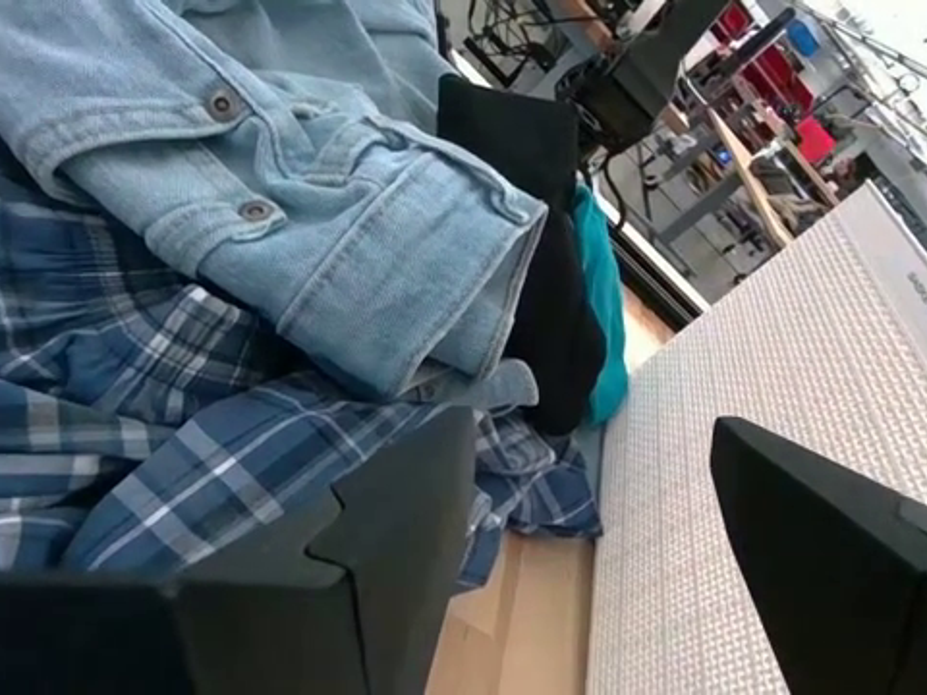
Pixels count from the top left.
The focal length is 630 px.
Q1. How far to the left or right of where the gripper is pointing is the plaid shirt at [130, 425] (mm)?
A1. 110 mm to the left

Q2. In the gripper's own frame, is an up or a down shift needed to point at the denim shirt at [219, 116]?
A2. up

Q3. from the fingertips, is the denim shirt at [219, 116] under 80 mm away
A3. nope

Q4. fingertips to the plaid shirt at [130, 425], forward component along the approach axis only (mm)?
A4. about 41 mm

